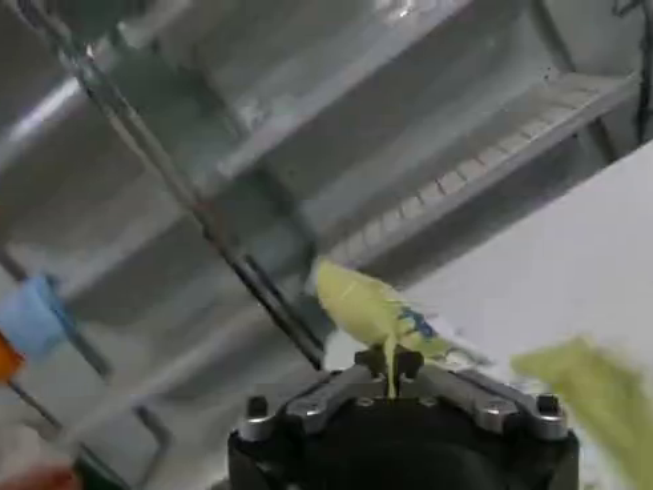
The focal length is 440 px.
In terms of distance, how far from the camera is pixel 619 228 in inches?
17.37

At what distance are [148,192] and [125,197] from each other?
8.1 cm

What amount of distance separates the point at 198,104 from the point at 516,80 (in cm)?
94.0

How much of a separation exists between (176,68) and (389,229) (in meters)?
0.780

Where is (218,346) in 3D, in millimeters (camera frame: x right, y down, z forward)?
(-287, 273, 1202)

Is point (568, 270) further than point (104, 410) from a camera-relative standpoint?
No

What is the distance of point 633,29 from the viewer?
45.51 inches

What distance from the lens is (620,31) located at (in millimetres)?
1162

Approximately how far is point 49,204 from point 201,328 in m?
0.652

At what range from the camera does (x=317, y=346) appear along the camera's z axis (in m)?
1.056

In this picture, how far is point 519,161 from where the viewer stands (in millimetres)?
973

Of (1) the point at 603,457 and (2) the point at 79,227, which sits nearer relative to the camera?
(1) the point at 603,457

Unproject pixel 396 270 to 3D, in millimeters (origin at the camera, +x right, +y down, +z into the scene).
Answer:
(236, 86, 1445)

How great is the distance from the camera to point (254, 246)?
139.3 cm

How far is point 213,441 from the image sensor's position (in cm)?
161.8

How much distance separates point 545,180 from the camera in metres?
1.309

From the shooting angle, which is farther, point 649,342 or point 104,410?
point 104,410
